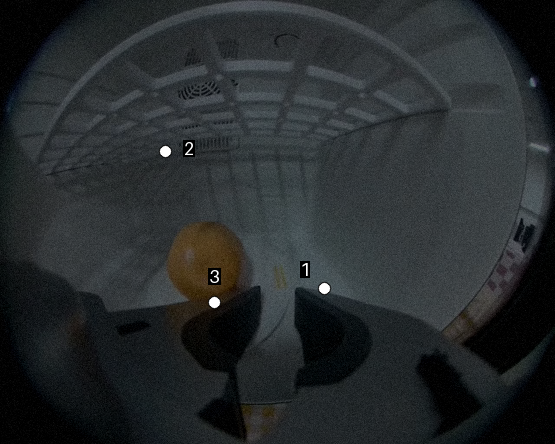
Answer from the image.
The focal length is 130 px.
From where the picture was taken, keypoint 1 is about 13.1 cm away.
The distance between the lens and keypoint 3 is 5.9 cm.
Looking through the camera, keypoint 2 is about 15.4 cm away.
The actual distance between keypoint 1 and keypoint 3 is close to 11.4 cm.
